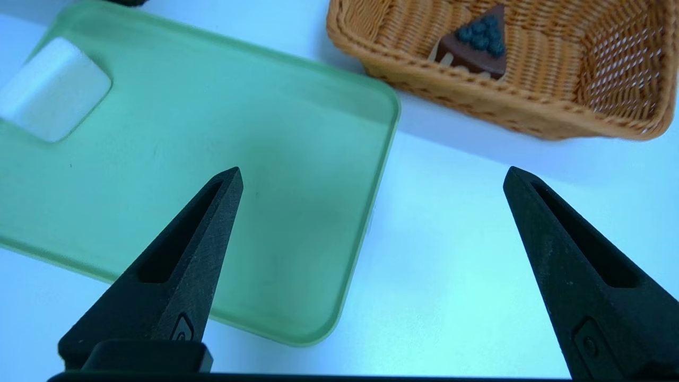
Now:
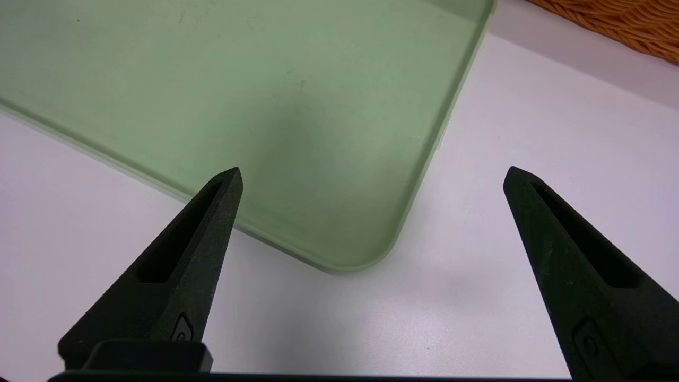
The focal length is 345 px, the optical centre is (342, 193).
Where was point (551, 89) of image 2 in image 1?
[452, 171]
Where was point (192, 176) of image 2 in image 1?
hidden
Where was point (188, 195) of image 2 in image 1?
hidden
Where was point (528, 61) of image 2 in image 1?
[431, 150]
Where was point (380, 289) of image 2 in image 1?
[334, 354]
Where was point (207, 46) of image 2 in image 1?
[178, 174]
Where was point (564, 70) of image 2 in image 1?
[460, 154]
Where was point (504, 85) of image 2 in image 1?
[415, 173]
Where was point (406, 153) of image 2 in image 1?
[343, 241]
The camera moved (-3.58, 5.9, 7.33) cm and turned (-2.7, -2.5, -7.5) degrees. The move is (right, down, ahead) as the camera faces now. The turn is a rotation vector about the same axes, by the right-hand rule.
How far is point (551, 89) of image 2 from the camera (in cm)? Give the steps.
Match in image 1: (452, 171)
Lens distortion: small
With the camera's turn undone = (452, 171) rotated by (2.7, 2.5, 7.5) degrees = (472, 170)
Disparity in y = 170 - 89 = 81 px
Pixels from centre = 170 - 193 = -23 px
Depth = (focal length × move down - pixels from centre × move ahead) / disparity = (345 × 5.9 - (-23) × 7.33) / 81 = (2035.5 - (-168.59)) / 81 = 2204.09 / 81 = 27.2 cm
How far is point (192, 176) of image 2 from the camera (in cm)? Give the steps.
Match in image 1: hidden, so can't triangulate
Depth ≈ 23.9 cm
